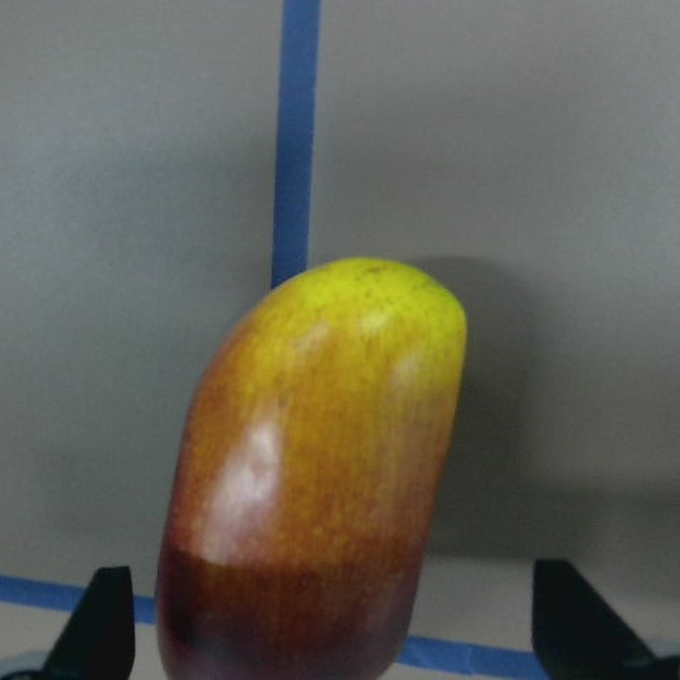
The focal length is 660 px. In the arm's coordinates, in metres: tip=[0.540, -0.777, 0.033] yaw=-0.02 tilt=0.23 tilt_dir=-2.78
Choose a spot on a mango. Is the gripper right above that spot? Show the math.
Mango: pixel (316, 482)
Where the gripper would land: (327, 577)
Offset right in the image ≈ 0.000 m
Offset up in the image ≈ 0.034 m
Image right, in the arm's axes = (cos(yaw), sin(yaw)) = (cos(-0.02), sin(-0.02)) = (1.000, -0.020)
Image up, in the arm's axes = (-sin(yaw), cos(yaw)) = (0.020, 1.000)
Move = offset right × image right + offset up × image up = 0.000 × (1.000, -0.020) + 0.034 × (0.020, 1.000) = (0.001, 0.034) m
Goal = tip + move = (0.540, -0.777) + (0.001, 0.034) = (0.541, -0.743) m
Distance to move = √(0.001² + 0.034²) = 0.034 m
Lined up (within 0.02 m)? 0.034 ≥ 0.02, so no
